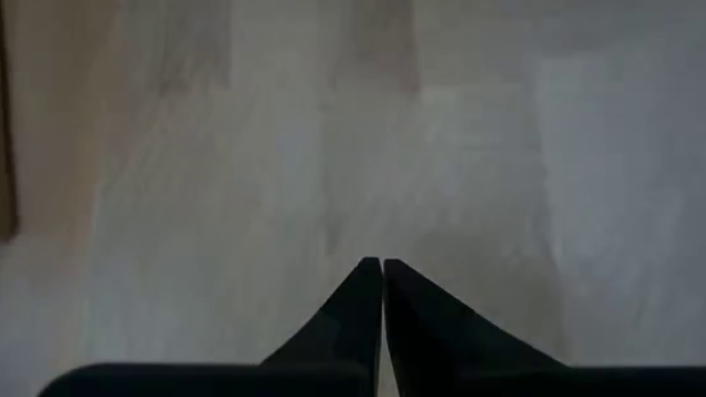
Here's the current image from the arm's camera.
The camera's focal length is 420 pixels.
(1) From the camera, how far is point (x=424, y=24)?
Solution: Looks like 17.6 cm.
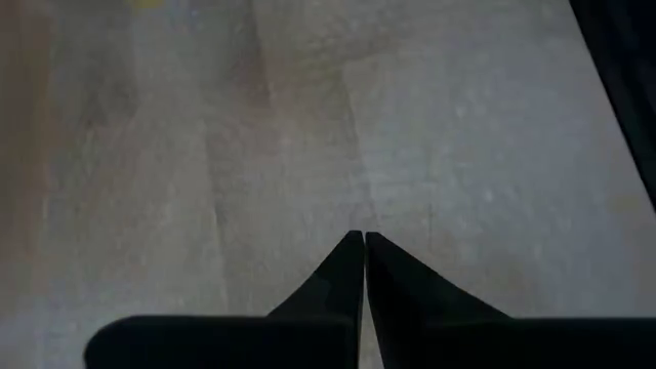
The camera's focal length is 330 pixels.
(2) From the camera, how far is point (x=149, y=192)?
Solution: Looks like 19.6 cm.
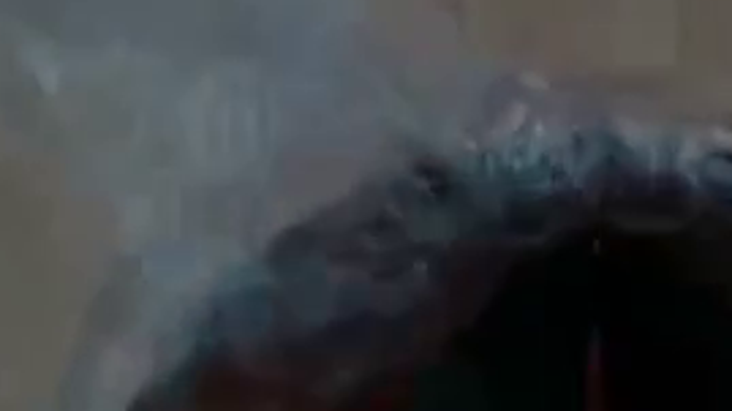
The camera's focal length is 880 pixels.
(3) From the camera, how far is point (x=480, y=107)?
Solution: Looks like 16.1 cm.
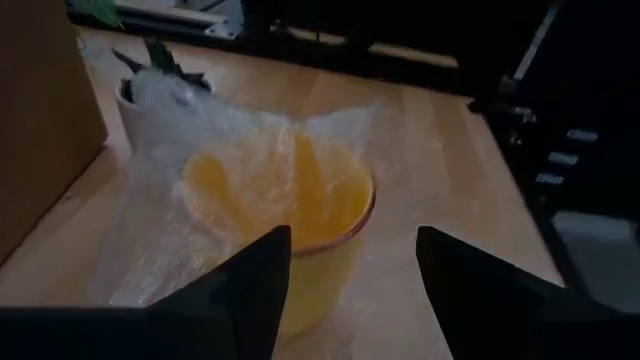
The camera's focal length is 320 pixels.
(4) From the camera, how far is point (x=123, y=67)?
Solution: Looks like 43.4 cm.
